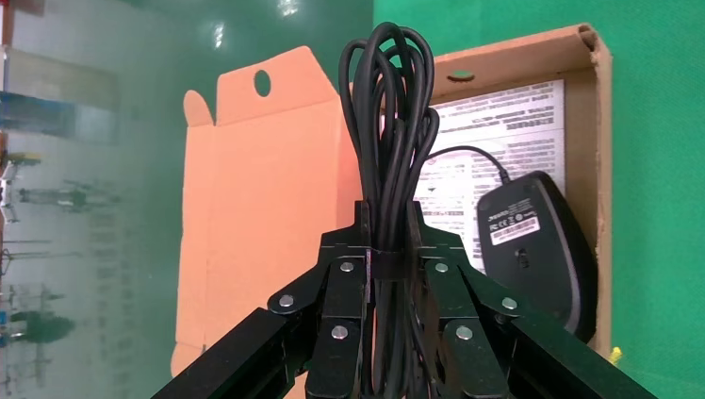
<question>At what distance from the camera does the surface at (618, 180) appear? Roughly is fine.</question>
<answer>It's 22 centimetres away.</answer>
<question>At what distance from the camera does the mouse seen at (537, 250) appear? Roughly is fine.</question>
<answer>It's 22 centimetres away.</answer>
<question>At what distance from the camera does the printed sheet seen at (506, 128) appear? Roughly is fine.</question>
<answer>It's 26 centimetres away.</answer>
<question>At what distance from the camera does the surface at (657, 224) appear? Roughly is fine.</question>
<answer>It's 20 centimetres away.</answer>
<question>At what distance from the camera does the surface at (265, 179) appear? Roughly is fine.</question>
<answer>It's 38 centimetres away.</answer>
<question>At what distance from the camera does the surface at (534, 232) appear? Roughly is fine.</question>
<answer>It's 22 centimetres away.</answer>
